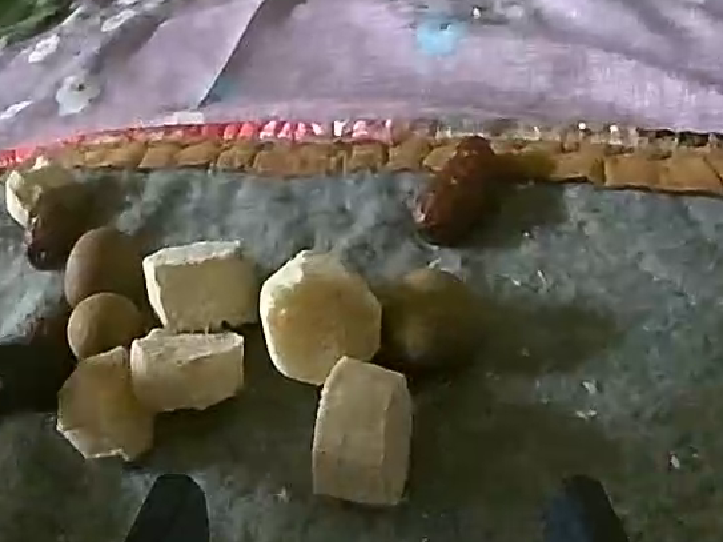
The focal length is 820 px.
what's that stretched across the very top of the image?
a light purple floral cloth
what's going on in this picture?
a gripper is over a dark greyish surface scattered with pale chunks, round brownish things and a reddish-brown oblong piece, with a patterned cloth behind them.
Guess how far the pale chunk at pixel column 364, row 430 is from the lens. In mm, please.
Approximately 157mm.
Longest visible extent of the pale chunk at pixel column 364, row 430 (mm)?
Approximately 28mm.
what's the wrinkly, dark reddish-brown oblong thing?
it looks like a dried date.
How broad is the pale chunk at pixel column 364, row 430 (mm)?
Approximately 20mm.
